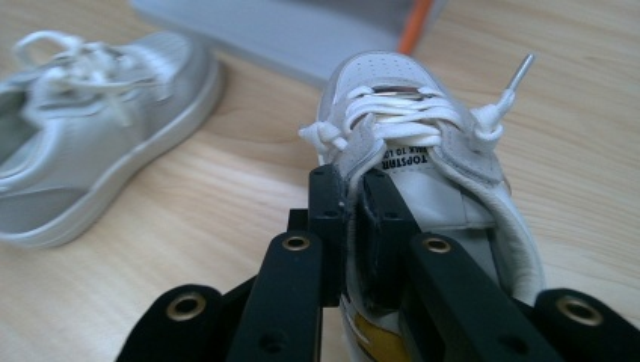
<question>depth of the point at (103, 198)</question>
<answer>0.189 m</answer>
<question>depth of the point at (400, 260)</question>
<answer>0.077 m</answer>
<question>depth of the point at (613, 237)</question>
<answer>0.180 m</answer>
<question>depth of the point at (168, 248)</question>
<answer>0.185 m</answer>
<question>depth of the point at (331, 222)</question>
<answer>0.078 m</answer>
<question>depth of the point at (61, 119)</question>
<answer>0.152 m</answer>
